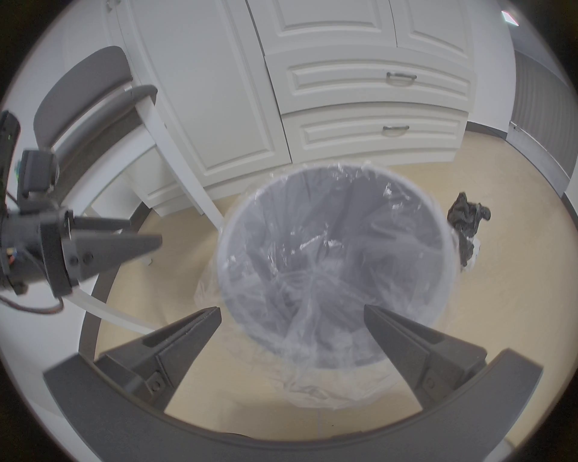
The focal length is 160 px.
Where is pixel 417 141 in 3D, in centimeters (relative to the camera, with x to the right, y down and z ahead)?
(50.8, -35.4, 45.1)

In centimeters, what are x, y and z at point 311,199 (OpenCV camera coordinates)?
(3.4, -4.8, 22.7)

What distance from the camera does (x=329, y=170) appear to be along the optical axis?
203 mm

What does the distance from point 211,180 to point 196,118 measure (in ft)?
0.833

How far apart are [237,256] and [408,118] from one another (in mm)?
680

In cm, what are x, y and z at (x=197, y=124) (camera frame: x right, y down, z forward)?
(-30.3, -35.7, 41.1)

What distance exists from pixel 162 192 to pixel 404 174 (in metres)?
1.066

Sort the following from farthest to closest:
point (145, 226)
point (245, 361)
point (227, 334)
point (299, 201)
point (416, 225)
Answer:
point (145, 226)
point (227, 334)
point (245, 361)
point (299, 201)
point (416, 225)

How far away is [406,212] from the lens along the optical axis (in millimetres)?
149

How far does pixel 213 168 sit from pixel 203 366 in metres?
0.640

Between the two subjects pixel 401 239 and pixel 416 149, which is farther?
pixel 416 149

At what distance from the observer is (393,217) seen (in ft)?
0.565

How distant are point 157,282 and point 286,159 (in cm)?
66.1

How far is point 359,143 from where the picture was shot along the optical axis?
0.485 metres

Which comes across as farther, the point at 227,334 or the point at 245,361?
the point at 227,334

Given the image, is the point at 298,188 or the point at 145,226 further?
the point at 145,226

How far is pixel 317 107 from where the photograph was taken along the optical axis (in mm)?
396

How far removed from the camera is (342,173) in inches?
7.87

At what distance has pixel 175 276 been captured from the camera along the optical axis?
0.454 metres

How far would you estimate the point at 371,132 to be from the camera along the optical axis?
0.450 m

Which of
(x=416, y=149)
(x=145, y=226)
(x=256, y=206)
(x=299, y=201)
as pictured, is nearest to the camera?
(x=256, y=206)

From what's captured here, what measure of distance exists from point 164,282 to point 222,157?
499mm

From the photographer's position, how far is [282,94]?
359mm
